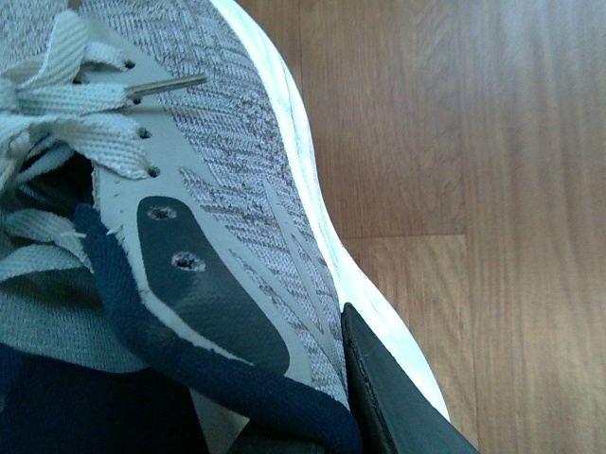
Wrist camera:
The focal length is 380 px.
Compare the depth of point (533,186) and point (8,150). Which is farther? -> Point (533,186)
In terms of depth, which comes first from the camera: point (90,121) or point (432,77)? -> Point (90,121)
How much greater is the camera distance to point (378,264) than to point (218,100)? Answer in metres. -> 0.153 m
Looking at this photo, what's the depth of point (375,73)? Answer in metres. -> 0.262 m
